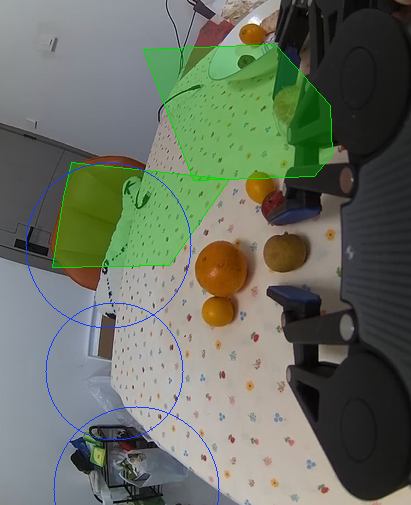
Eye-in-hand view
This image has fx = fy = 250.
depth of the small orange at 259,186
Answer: Around 0.189 metres.
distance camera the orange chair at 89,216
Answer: Around 0.860 metres.
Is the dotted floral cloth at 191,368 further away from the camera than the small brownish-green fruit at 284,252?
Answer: Yes.
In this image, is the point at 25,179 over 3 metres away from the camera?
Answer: No.
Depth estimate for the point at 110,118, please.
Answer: Around 1.283 metres.
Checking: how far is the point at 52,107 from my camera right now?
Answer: Around 1.146 metres.
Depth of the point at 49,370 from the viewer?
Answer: Around 1.237 metres.
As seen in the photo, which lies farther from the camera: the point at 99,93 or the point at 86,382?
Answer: The point at 86,382.
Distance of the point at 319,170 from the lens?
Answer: Around 0.074 metres.
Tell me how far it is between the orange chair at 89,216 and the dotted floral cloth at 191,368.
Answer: Around 0.798 metres.
